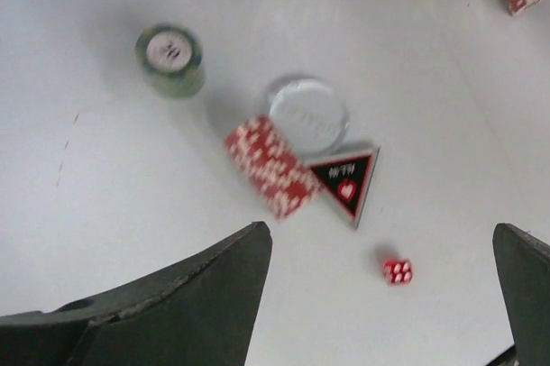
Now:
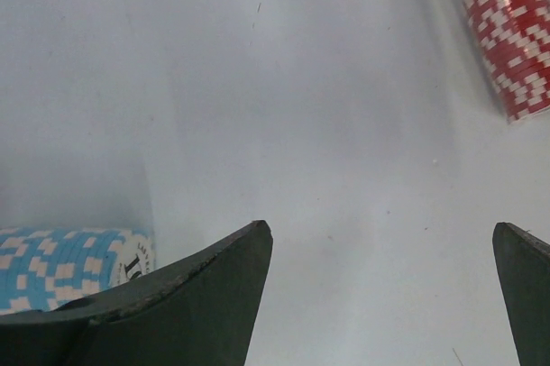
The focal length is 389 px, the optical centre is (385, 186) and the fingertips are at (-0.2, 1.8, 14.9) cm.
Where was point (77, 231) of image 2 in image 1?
out of view
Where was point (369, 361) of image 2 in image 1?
out of view
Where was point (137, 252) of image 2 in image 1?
out of view
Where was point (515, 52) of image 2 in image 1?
[263, 180]
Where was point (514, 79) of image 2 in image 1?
[269, 196]
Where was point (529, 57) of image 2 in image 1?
[272, 181]
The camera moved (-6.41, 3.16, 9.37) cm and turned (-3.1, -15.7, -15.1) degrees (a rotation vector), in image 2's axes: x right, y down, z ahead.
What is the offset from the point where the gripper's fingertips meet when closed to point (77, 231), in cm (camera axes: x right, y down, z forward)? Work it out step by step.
Match in image 1: out of view, so can't triangulate
Depth ≈ 16.7 cm
Right of the camera ≈ -13.4 cm
Down from the camera ≈ 2.0 cm
From the fingertips = (right, down, depth) − fingertips = (-13.4, 2.0, 16.7) − (-0.2, 1.8, 14.9) = (-13.2, 0.2, 1.8) cm
Would the fingertips close on that exact spot? no
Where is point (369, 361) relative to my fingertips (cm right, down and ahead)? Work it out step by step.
Match in image 1: out of view, so can't triangulate
Depth ≈ 19.9 cm
Right of the camera = (x − centre x) × depth ÷ focal length = (369 − 385) × 19.9 ÷ 389 = -0.8 cm
Down from the camera = (y − centre y) × depth ÷ focal length = (361 − 186) × 19.9 ÷ 389 = 9.0 cm
From the fingertips = (right, down, depth) − fingertips = (-0.8, 9.0, 19.9) − (-0.2, 1.8, 14.9) = (-0.6, 7.2, 5.0) cm
Would the fingertips close on that exact spot? no
